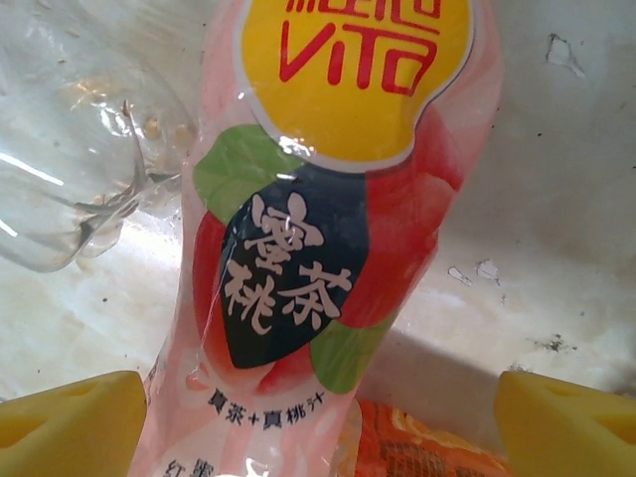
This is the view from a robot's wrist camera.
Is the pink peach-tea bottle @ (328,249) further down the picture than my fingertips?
No.
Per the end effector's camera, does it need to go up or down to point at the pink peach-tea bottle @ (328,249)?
Up, in the camera frame.
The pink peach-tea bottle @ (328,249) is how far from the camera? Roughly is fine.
It's roughly 72 mm from the lens.
